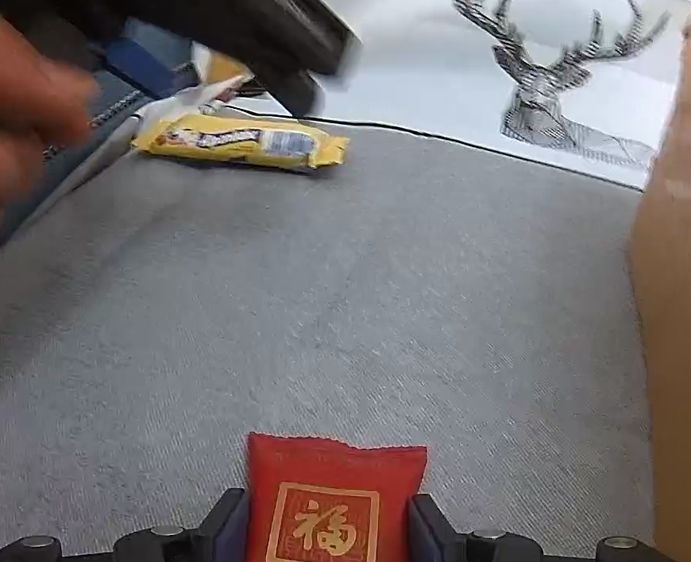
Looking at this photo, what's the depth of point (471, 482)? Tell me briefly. Point (471, 482) is at a depth of 16.9 cm.
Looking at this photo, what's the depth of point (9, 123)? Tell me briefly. Point (9, 123) is at a depth of 11.9 cm.
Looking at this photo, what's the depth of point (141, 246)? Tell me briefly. Point (141, 246) is at a depth of 26.6 cm.
